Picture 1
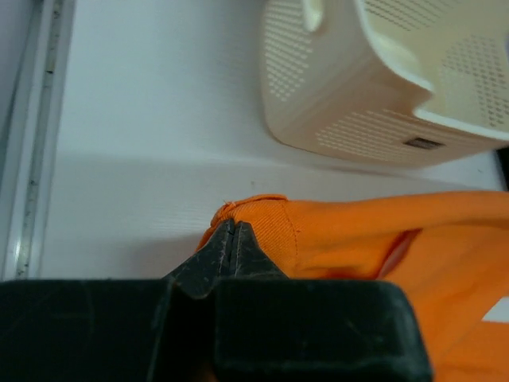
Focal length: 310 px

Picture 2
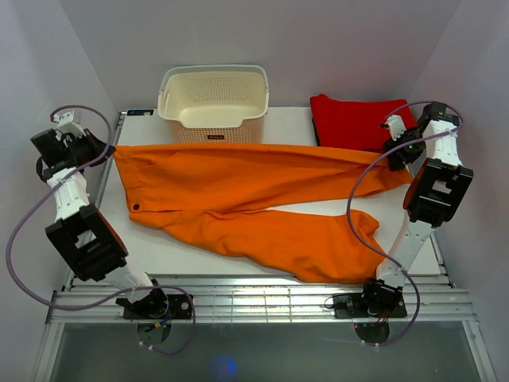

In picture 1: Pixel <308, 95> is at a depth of 32.7 cm.
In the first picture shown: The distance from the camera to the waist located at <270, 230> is 17.2 cm.
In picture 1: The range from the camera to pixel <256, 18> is 44.1 cm.
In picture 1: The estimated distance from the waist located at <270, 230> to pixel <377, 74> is 16.8 cm.
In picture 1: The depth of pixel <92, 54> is 33.7 cm.
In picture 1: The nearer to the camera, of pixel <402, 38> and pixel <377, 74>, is pixel <377, 74>.
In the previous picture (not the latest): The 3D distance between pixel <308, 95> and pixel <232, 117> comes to 10.5 cm.
